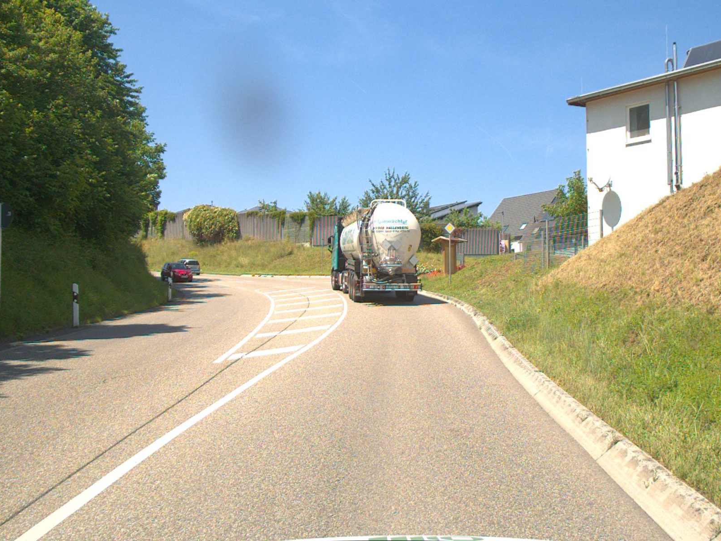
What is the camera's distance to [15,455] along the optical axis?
605 cm

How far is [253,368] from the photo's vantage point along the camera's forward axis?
1125cm

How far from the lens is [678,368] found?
7997 millimetres

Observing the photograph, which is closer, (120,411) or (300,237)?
(120,411)

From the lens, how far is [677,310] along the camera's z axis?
9888mm

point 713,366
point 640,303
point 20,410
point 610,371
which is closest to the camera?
point 713,366

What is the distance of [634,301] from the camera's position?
37.7 ft

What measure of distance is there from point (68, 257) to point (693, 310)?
20881 mm

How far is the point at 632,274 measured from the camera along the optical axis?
12.8m

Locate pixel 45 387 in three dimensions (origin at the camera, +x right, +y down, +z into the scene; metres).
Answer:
(-4.08, 1.44, 9.59)

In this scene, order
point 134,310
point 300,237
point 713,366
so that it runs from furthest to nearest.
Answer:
1. point 300,237
2. point 134,310
3. point 713,366

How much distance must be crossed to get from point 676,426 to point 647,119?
65.8 ft

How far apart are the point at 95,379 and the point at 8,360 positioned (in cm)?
303

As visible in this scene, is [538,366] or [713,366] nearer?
[713,366]

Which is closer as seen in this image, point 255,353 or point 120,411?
point 120,411

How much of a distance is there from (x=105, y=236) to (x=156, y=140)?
1137 inches

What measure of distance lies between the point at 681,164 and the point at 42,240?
19876mm

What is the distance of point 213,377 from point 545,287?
33.1 feet

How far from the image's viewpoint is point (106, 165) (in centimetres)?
2963

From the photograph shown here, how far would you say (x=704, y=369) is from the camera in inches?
288

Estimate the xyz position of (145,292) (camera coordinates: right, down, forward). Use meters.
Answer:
(-9.13, 0.91, 31.24)

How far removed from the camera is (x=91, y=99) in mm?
30442

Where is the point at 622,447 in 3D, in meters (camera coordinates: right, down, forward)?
(2.14, 1.38, 5.89)
